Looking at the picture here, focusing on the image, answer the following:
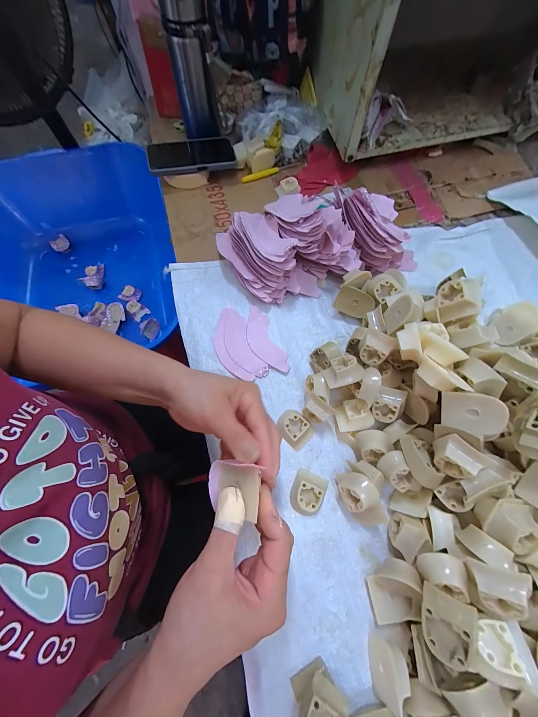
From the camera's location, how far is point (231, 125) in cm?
54.3

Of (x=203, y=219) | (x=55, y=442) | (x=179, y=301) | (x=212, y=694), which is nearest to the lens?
(x=55, y=442)

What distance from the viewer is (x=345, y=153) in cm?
44.9

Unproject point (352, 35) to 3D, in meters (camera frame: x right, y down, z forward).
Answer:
(0.123, -0.475, 0.361)

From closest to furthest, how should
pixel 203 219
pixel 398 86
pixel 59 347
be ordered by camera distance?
pixel 59 347 → pixel 203 219 → pixel 398 86

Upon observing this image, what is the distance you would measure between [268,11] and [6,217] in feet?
2.424

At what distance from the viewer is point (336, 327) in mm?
396

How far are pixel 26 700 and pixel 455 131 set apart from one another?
0.844 metres

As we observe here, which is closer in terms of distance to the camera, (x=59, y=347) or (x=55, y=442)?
(x=55, y=442)

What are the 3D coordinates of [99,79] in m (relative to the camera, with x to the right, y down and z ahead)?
(-0.619, -1.020, 0.897)

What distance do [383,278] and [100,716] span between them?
49.1 cm

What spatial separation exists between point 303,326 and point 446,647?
0.366 meters

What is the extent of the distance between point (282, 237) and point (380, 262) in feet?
0.521

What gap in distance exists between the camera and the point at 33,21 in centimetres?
37.7

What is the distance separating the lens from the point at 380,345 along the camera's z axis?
0.309 m

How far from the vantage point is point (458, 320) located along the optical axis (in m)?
0.299

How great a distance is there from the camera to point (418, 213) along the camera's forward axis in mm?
462

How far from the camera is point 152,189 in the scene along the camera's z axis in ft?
2.114

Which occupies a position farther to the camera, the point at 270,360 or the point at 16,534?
the point at 270,360

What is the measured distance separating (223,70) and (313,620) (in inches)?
33.90

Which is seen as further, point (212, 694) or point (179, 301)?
point (212, 694)

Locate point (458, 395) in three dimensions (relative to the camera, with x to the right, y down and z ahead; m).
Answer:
(0.186, 0.036, 0.241)

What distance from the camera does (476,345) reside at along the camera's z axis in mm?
275
